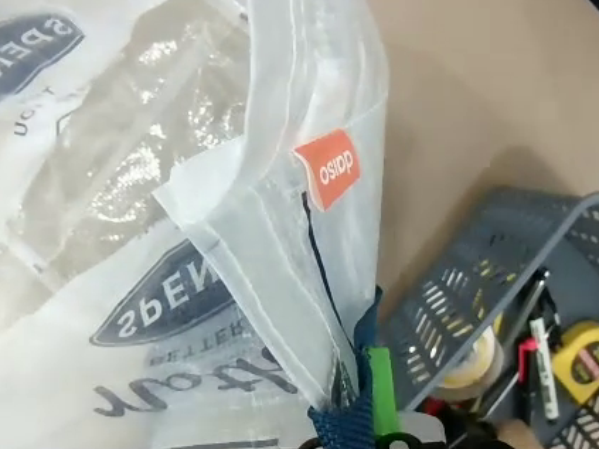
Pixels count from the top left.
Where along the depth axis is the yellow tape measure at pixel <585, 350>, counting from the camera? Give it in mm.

about 346 mm

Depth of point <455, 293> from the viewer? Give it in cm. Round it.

about 29 cm

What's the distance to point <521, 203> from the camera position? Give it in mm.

about 296 mm

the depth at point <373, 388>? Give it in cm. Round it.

about 12 cm

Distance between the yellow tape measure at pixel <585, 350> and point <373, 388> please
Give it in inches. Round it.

about 12 in

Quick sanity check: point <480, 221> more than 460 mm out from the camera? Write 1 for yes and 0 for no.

0

